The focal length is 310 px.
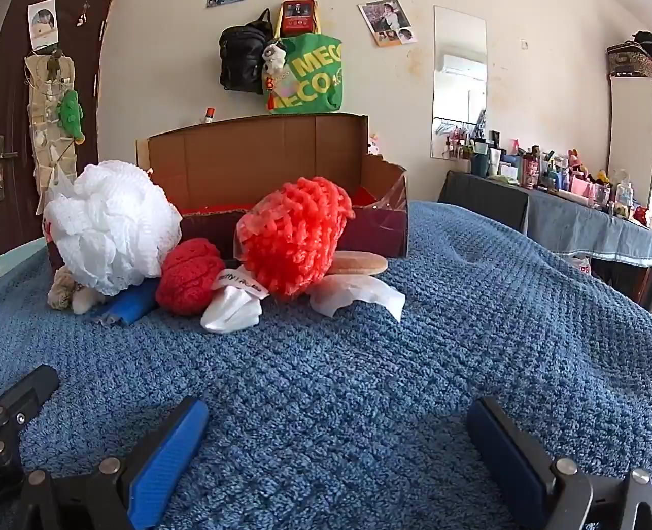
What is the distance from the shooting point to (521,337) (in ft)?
0.45

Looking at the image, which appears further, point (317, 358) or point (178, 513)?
point (317, 358)

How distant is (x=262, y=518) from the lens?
6.1 centimetres

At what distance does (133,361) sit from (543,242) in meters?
1.10

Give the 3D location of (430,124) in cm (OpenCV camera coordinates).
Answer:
(49.0, -69.9, 134.4)

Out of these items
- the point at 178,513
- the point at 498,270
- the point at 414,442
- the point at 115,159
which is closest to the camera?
the point at 178,513

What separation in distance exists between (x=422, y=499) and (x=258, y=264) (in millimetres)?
134

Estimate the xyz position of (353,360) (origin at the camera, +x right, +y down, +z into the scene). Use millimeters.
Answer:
(12, 41, 130)

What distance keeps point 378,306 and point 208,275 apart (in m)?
0.10

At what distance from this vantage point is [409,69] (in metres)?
1.25

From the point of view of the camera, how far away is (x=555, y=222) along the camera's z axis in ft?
2.72

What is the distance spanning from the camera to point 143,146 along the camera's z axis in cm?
42.2

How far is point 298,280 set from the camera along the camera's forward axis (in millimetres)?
158

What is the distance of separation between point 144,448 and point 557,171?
5.803 ft

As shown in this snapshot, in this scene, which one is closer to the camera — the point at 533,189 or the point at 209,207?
the point at 209,207

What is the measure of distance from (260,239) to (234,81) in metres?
1.30

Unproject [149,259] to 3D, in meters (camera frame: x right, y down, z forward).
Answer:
(-0.104, -0.006, 0.163)

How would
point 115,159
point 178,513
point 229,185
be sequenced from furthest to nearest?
point 115,159 > point 229,185 > point 178,513

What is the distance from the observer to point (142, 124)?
1275 millimetres

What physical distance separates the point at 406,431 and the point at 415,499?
1.05 inches

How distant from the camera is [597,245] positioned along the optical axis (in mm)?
858

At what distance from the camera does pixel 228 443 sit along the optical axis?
0.09 meters
